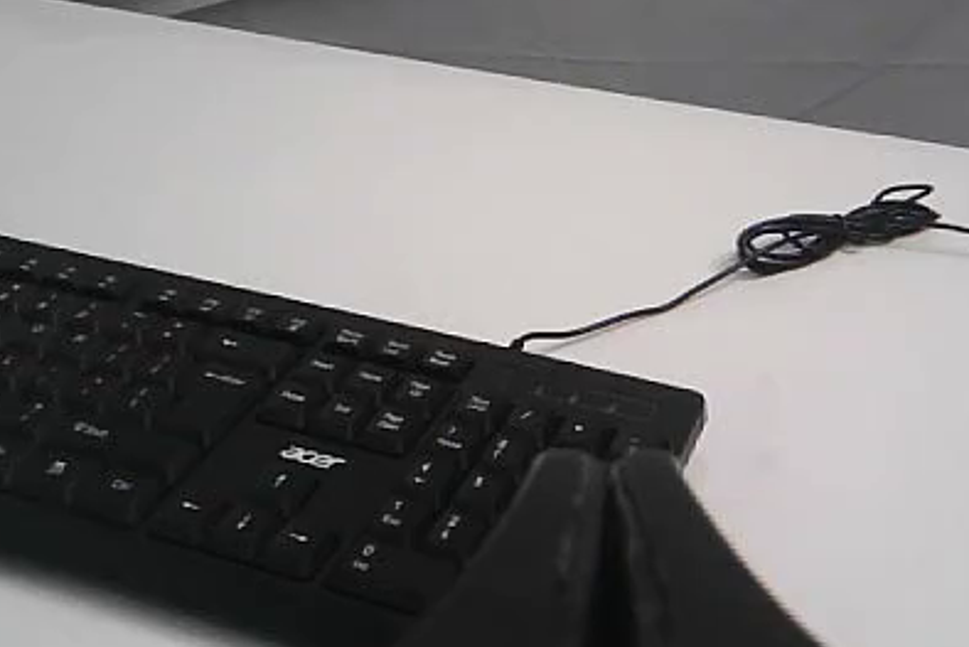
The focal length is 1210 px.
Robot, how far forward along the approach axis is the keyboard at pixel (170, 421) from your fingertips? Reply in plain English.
The forward distance from the fingertips along the approach axis to the keyboard at pixel (170, 421) is 10.3in.
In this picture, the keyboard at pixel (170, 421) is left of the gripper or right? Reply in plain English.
Aligning the TCP with the keyboard at pixel (170, 421) requires a shift to the left.
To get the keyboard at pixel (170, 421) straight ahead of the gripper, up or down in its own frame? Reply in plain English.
In the tool frame, pointing straight at the keyboard at pixel (170, 421) requires the gripper to move down.
